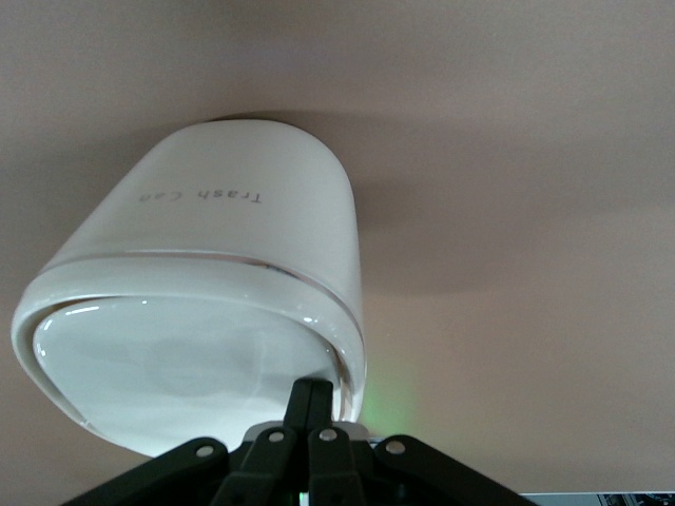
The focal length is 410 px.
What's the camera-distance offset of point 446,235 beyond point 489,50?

0.079m more distance.

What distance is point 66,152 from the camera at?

0.239m, roughly.

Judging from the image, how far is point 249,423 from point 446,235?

Roughly 0.176m in a straight line.

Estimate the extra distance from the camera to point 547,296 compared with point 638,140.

About 0.088m.

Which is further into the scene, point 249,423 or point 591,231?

The more distant is point 591,231.

